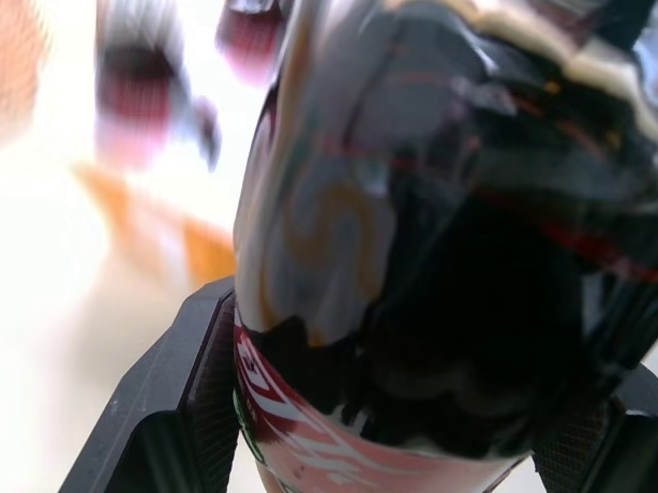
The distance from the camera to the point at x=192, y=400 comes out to 61 mm.
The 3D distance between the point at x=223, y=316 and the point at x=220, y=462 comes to 24 mm.
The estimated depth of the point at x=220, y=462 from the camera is 69 mm.
